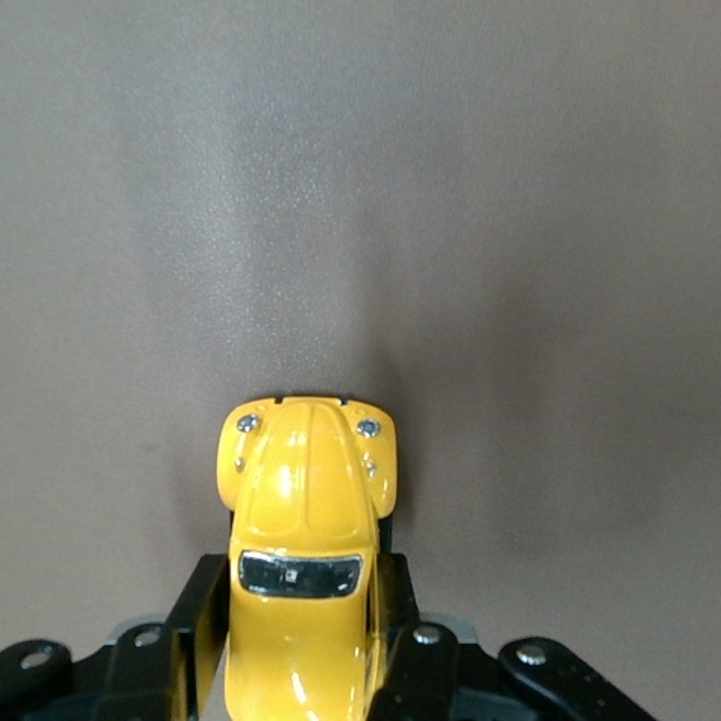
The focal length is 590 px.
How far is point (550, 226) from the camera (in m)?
0.148
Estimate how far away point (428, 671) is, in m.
0.103
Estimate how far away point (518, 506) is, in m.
0.162
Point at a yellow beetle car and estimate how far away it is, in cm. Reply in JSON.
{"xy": [305, 463], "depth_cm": 14.4}
